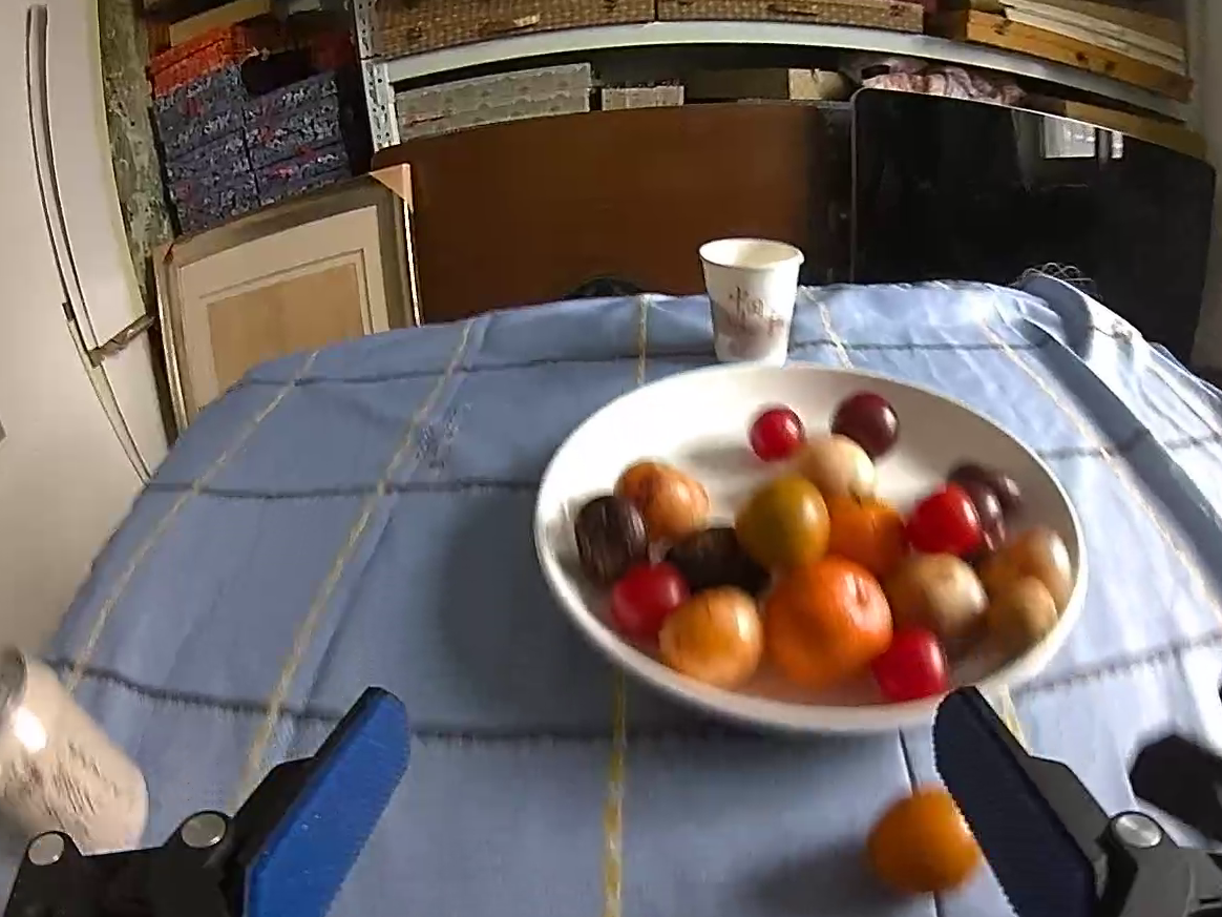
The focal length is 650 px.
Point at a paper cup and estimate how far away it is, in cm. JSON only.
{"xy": [752, 276], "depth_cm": 42.0}
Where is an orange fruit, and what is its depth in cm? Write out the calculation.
Position in the image: (827, 612)
Edge pixels: (765, 645), (885, 598)
Size in the image = sqrt((885 - 765)^2 + (645 - 598)^2) = 129 px
Actual size ≈ 4.7 cm
Depth = focal length * actual size / size in the image = 650 * 4.7 / 129 = 23.7 cm
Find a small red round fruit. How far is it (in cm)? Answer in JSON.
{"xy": [909, 669], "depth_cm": 20.8}
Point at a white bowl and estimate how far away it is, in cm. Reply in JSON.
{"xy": [688, 418], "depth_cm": 37.3}
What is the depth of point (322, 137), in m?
1.068
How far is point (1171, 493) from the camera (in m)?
0.323
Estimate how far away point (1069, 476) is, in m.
0.352
